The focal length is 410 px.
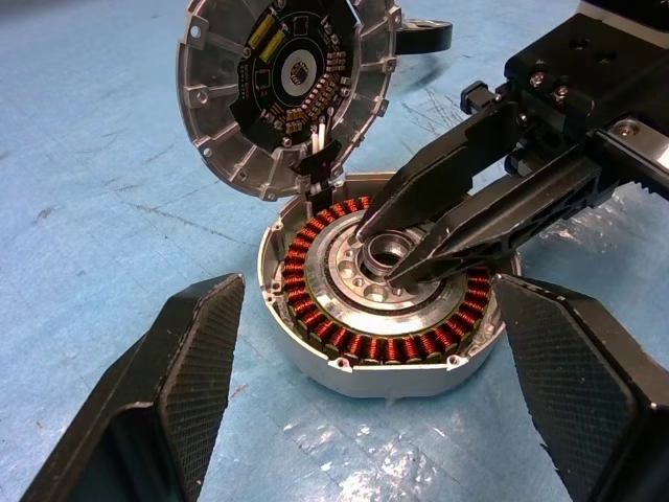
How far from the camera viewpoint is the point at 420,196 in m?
0.143

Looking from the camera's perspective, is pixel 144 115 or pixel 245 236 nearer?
pixel 245 236

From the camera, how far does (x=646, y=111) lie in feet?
0.366

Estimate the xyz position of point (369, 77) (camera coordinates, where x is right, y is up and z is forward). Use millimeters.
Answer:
(13, 67, 154)

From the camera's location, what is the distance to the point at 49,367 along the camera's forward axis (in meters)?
0.153

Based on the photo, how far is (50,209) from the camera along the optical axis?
20.8 centimetres

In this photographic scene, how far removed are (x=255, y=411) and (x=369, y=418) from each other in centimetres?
3.9

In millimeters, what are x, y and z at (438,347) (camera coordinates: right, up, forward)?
(32, -29, 129)

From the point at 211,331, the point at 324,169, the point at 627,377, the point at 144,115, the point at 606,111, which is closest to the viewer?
the point at 627,377

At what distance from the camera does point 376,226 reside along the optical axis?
145 millimetres

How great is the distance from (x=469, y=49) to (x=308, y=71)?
24.1 centimetres

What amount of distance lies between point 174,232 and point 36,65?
23.5cm

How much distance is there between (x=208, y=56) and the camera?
107 millimetres

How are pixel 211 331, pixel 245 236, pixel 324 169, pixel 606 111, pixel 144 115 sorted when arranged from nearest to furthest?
pixel 211 331 → pixel 606 111 → pixel 324 169 → pixel 245 236 → pixel 144 115

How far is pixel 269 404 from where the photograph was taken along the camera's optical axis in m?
0.143

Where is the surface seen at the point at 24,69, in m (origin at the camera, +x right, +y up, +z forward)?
(-0.234, 0.141, 0.308)

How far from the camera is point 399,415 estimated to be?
0.140m

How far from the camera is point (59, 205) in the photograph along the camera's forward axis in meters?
0.210

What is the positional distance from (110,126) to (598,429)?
28.6 centimetres

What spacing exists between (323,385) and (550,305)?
0.290ft

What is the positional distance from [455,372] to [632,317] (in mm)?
99

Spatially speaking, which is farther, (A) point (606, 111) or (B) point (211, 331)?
(A) point (606, 111)

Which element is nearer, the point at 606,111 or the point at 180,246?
the point at 606,111
